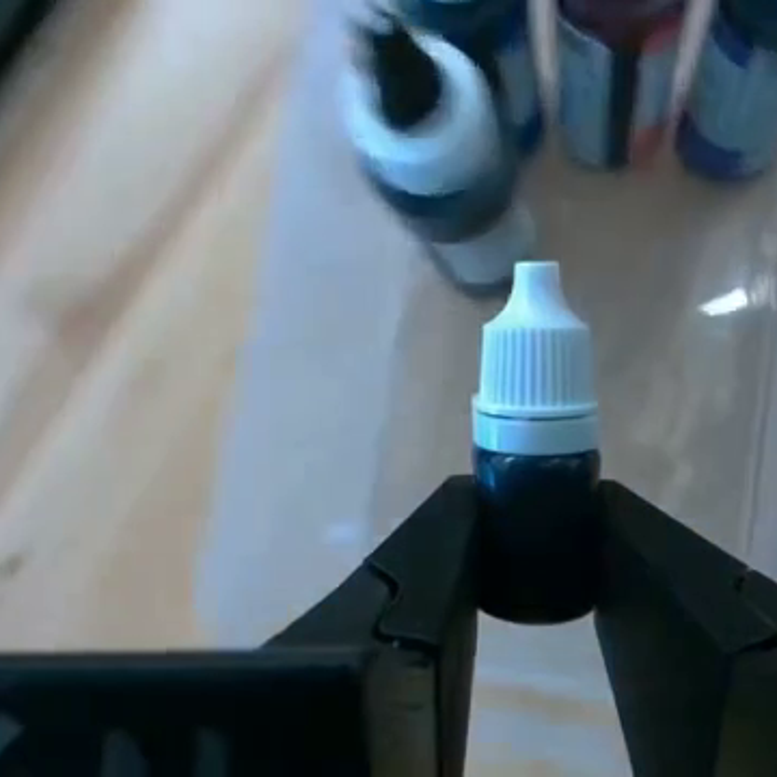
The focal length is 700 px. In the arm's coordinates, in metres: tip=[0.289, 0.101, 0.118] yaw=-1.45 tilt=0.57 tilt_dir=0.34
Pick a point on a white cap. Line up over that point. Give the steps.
White cap: at (538, 370)
Spot straight below the gripper: (546, 518)
Gap right in the image ≈ 0.000 m
Gap up in the image ≈ 0.018 m
Image right, in the arm's axes = (cos(yaw), sin(yaw)) = (cos(-1.45), sin(-1.45)) = (0.121, -0.993)
Image up, in the arm's axes = (-sin(yaw), cos(yaw)) = (0.993, 0.121)
Move = gap right × image right + gap up × image up = 0.000 × (0.121, -0.993) + 0.018 × (0.993, 0.121) = (0.018, 0.002) m
New position = tip + move = (0.289, 0.101) + (0.018, 0.002) = (0.307, 0.103) m
Length of the move = √(0.018² + 0.002²) = 0.018 m
Lined up before moving (within 0.02 m)? 0.018 < 0.02, so yes
